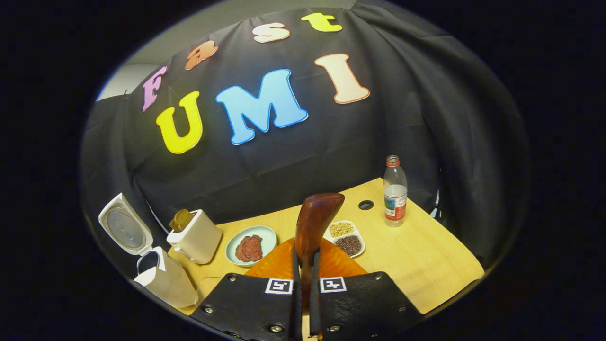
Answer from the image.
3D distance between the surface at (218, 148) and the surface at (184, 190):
35.4 centimetres.
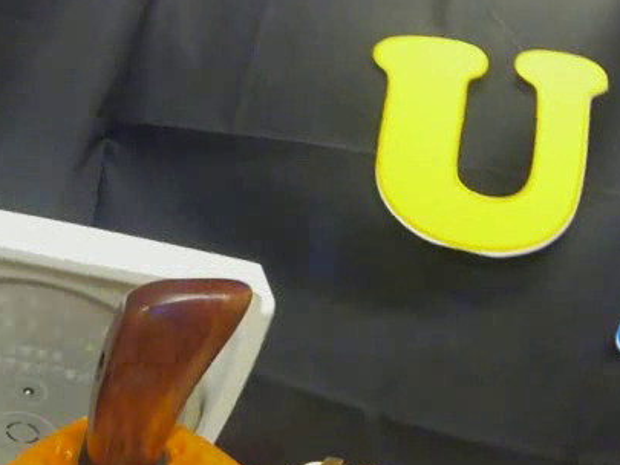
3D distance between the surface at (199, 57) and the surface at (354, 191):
37.6 centimetres.
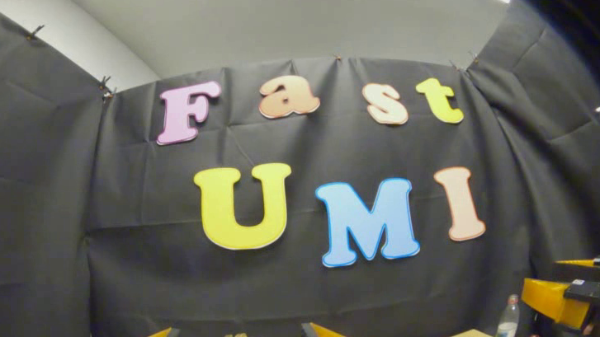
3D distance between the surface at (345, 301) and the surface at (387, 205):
37.9 centimetres.
